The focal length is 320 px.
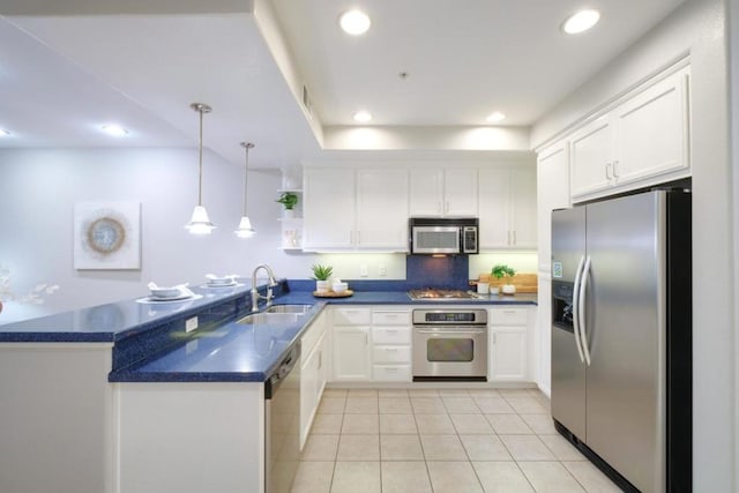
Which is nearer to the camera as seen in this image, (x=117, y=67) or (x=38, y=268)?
(x=117, y=67)

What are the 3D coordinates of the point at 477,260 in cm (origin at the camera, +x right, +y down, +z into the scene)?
(129, 17, 379)

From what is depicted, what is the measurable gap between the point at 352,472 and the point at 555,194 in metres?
2.57

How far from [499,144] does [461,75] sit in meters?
1.15

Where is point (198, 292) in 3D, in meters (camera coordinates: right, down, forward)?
(-1.33, 0.36, 2.46)

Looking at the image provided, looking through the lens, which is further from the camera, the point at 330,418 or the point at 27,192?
the point at 27,192

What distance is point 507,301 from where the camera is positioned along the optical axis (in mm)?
3100

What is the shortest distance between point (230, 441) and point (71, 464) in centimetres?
62

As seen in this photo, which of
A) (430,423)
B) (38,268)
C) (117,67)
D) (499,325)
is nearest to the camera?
(117,67)

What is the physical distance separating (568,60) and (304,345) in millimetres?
2539

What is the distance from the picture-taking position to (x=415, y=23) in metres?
1.70

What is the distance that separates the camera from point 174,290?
6.84 feet

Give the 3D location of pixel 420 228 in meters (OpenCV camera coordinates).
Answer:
(0.55, -0.20, 3.40)

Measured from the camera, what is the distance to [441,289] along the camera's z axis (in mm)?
3773

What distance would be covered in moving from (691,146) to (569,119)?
1.04m

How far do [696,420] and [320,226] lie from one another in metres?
3.06

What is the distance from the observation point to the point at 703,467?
4.73 feet

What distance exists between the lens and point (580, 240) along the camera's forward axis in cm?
205

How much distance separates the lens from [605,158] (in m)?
2.10

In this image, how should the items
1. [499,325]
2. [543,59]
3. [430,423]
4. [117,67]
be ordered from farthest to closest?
[499,325], [430,423], [543,59], [117,67]

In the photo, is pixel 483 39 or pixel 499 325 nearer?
pixel 483 39

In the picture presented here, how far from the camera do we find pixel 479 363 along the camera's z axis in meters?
3.09

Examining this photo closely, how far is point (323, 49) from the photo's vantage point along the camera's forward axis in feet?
6.30
